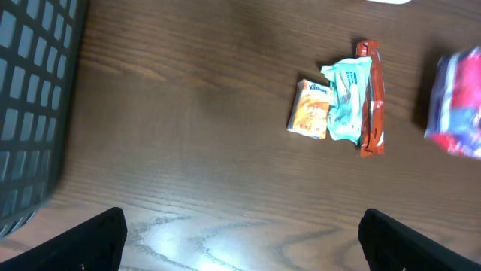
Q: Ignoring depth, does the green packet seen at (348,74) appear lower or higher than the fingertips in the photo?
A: higher
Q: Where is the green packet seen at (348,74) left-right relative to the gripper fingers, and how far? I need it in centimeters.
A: right by 14.6
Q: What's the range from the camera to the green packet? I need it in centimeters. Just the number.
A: 33.6
